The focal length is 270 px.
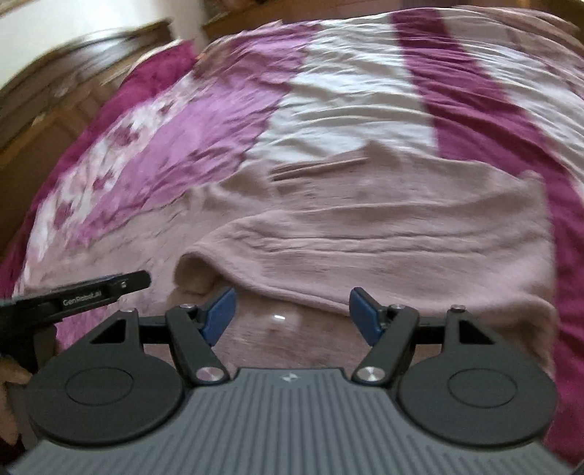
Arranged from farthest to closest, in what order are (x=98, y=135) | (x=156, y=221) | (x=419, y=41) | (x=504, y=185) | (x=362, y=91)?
(x=98, y=135) → (x=419, y=41) → (x=362, y=91) → (x=156, y=221) → (x=504, y=185)

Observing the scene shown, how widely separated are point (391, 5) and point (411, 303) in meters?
2.33

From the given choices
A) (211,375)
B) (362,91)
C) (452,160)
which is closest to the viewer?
(211,375)

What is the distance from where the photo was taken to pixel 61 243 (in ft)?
1.58

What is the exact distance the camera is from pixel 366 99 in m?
0.43

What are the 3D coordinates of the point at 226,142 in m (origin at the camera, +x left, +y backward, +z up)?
(0.128, -0.506, 0.167)

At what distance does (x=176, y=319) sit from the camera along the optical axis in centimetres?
8.3

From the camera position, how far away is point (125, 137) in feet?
2.55

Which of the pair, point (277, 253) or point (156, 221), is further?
point (156, 221)

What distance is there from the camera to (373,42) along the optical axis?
2.156ft

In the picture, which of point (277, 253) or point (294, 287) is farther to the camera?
point (277, 253)

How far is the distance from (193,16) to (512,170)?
2.74 meters

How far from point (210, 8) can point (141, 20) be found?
95.1cm

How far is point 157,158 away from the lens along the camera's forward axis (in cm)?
58.8

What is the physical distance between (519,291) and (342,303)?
0.456 ft

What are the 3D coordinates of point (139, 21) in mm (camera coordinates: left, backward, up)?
(1084, -1293, 1474)

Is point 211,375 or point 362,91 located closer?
point 211,375

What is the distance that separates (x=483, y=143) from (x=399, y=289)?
0.24 metres

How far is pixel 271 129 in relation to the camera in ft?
1.56

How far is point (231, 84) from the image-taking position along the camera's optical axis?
2.606ft

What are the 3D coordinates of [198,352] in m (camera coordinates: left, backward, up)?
(0.025, -0.065, -0.033)

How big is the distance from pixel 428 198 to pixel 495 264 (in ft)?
0.34

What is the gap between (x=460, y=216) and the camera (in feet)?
0.71
